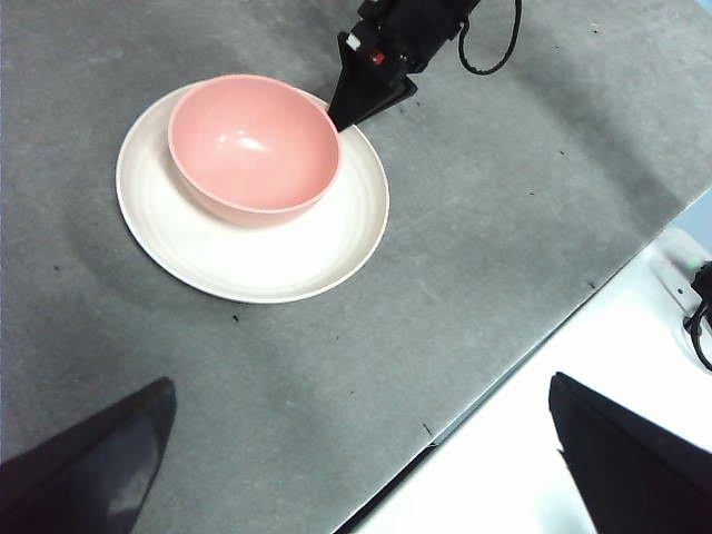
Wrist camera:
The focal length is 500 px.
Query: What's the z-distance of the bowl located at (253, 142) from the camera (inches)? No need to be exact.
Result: 17
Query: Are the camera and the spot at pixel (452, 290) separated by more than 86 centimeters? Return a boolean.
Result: false
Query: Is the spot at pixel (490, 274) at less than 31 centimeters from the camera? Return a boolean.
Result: false
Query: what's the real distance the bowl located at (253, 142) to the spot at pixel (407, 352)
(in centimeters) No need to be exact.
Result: 22
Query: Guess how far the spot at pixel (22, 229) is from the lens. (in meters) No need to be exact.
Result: 0.35
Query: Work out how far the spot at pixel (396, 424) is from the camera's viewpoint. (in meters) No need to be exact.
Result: 0.36
